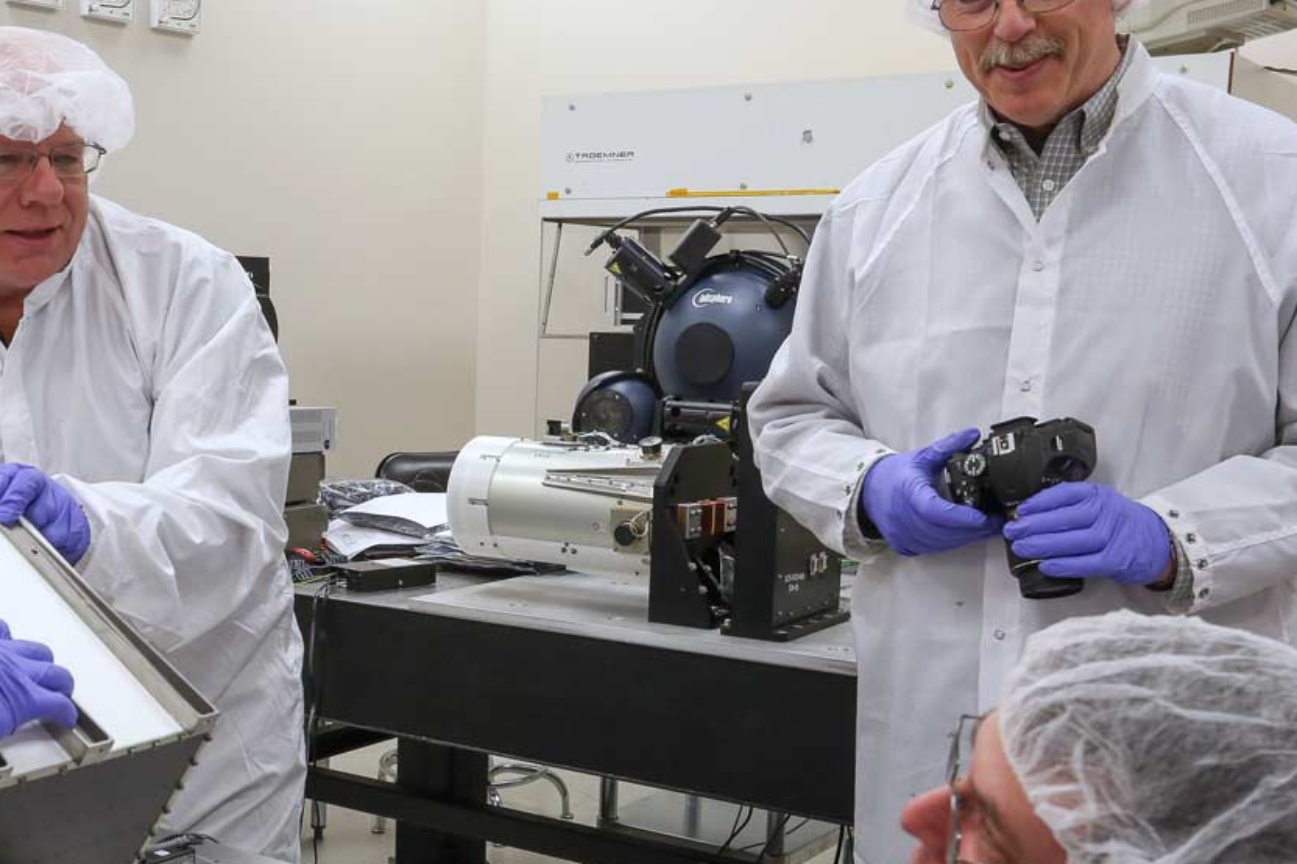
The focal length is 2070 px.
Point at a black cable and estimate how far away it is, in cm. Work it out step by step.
Position in the image: (714, 219)
Endpoints: (600, 233), (806, 233)
Span in pixels = 806 − 600 = 206 px
True span ≈ 27.6 cm
Depth = focal length × true span ÷ span in pixels = 2070 × 27.6 ÷ 206 = 277.3 cm
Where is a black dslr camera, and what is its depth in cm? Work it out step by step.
Position in the image: (1020, 482)
Endpoints: (1020, 591), (1023, 417)
Span in pixels = √((1023 − 1020)² + (591 − 417)²) = 174 px
True span ≈ 14.0 cm
Depth = focal length × true span ÷ span in pixels = 2070 × 14.0 ÷ 174 = 166.6 cm
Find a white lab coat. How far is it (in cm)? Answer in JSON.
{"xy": [1116, 342], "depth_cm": 171.2}
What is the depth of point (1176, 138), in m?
1.738
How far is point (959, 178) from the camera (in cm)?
181.3
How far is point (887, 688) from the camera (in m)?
1.833
